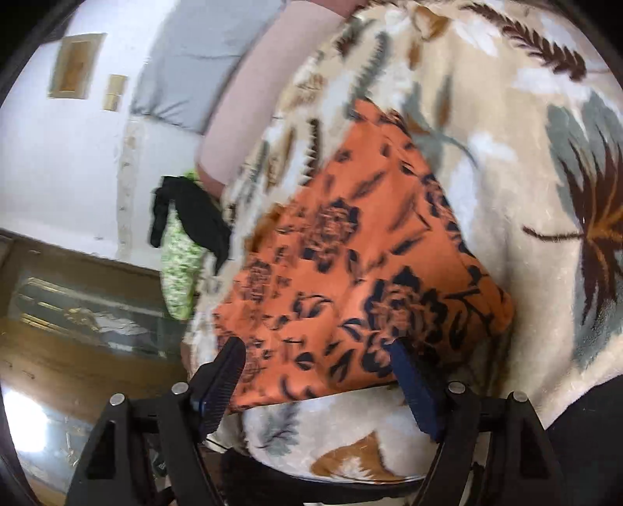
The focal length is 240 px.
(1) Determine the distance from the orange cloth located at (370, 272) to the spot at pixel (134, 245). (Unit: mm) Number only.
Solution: 1578
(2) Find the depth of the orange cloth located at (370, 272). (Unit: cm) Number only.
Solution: 16.7
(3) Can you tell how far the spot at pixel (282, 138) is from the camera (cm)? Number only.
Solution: 48.4
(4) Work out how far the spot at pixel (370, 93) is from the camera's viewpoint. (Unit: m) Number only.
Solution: 0.255
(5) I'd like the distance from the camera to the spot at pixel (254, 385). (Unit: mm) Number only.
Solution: 259
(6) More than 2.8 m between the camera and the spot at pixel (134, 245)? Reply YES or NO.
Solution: NO
